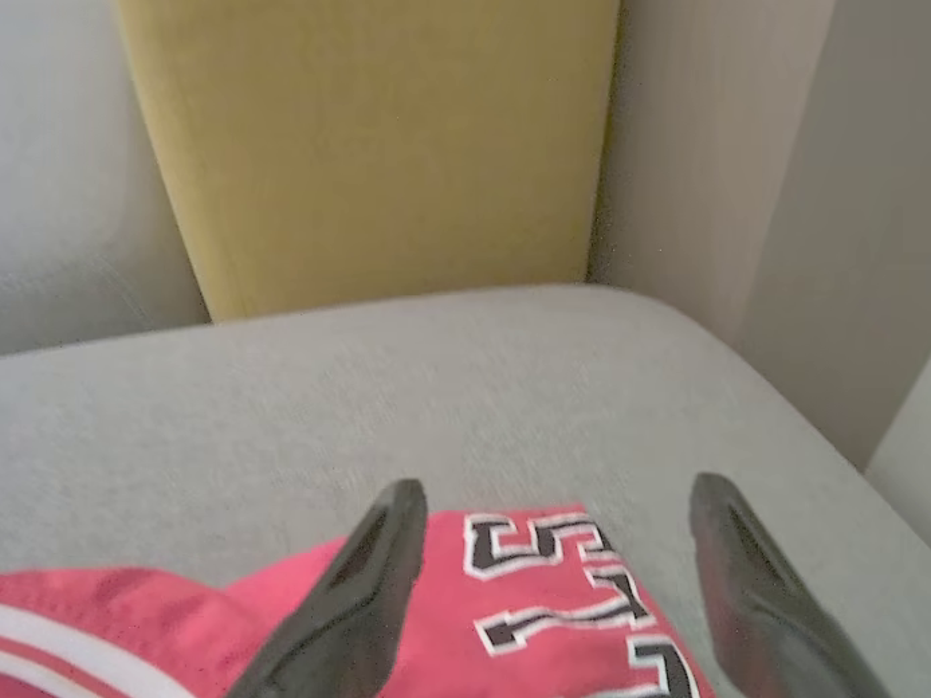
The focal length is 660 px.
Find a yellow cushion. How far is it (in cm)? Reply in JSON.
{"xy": [370, 44], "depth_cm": 37.7}
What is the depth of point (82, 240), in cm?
47.3
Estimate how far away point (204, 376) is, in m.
0.314
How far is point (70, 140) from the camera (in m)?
0.566
